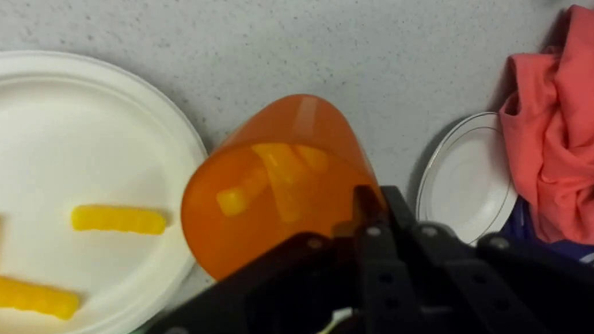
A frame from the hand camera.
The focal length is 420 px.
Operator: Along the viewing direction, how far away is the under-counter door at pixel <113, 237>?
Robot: Not in view
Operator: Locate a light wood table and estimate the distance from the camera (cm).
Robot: No light wood table in this image
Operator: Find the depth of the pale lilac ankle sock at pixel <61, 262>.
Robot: Not visible
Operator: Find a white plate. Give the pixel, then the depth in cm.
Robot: <68, 127>, 23.0 cm
